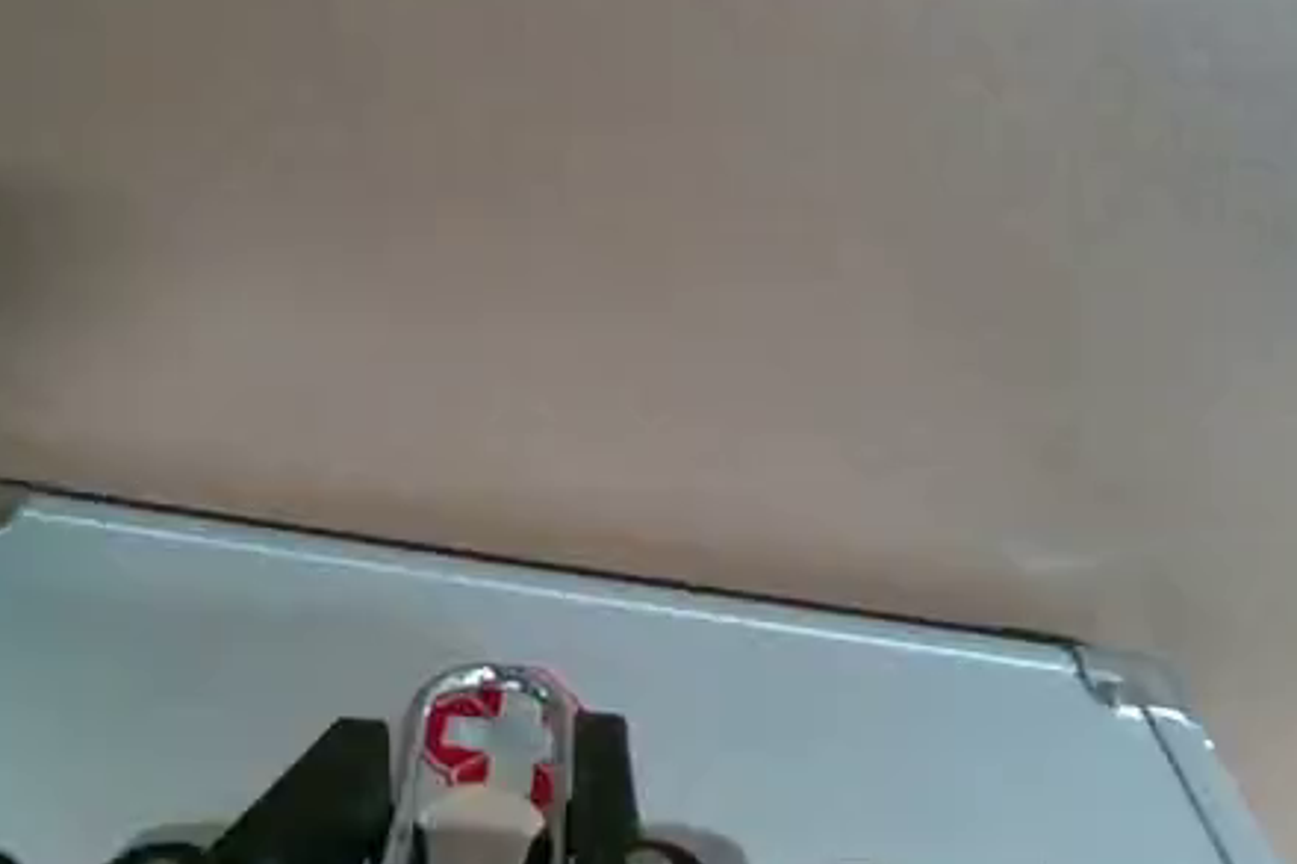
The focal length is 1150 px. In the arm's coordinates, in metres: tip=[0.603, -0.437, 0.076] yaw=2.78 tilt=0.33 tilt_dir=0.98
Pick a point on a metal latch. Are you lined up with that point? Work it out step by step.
Metal latch: at (464, 859)
Going straight down, the gripper lands at: (475, 773)
Error right in the image ≈ 0.002 m
Error up in the image ≈ 0.002 m
Image right, in the arm's axes = (cos(yaw), sin(yaw)) = (cos(2.78), sin(2.78)) = (-0.935, 0.354)
Image up, in the arm's axes = (-sin(yaw), cos(yaw)) = (-0.354, -0.935)
Move = error right × image right + error up × image up = 0.002 × (-0.935, 0.354) + 0.002 × (-0.354, -0.935) = (-0.003, -0.001) m
Target = tip + move = (0.603, -0.437) + (-0.003, -0.001) = (0.600, -0.438) m
Length of the move = √((-0.003)² + (-0.001)²) = 0.003 m
Lined up (within 0.02 m)? 0.003 < 0.02, so yes
